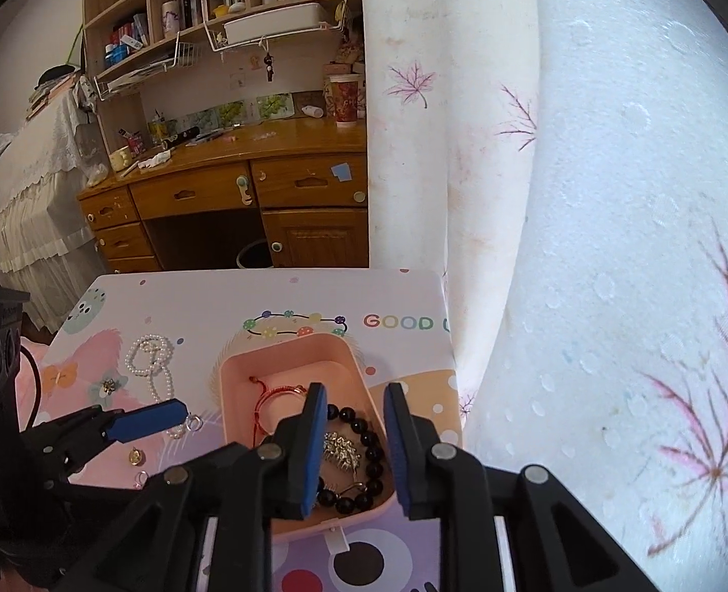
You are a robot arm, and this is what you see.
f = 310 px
**From where the camera sits, does the pink box at pixel (239, 368) lie nearer than the wooden desk at pixel (251, 185)? Return a boolean.**
true

**Estimate the true distance between the point at (379, 284) and the gold pendant at pixel (135, 455).**
Somewhere around 14.6 inches.

**Distance of the silver leaf brooch at pixel (340, 449) relative to the pink box at pixel (239, 368)?**
Just about 5.1 inches.

